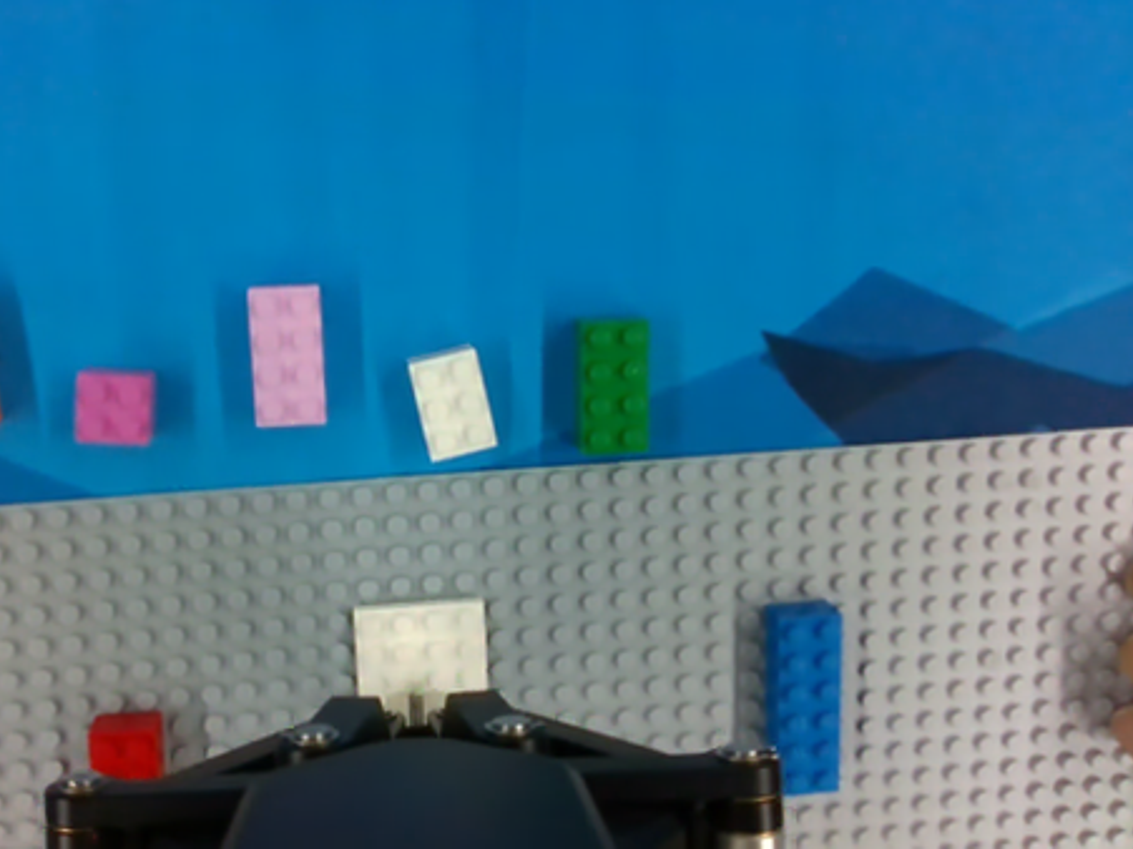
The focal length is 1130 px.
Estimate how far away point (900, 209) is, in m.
0.272
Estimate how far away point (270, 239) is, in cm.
26.3
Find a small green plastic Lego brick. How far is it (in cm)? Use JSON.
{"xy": [611, 342], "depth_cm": 26.5}
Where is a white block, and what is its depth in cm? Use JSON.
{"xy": [445, 373], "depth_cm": 26.4}
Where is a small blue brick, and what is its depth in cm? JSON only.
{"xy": [802, 624], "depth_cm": 28.2}
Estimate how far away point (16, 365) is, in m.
0.266
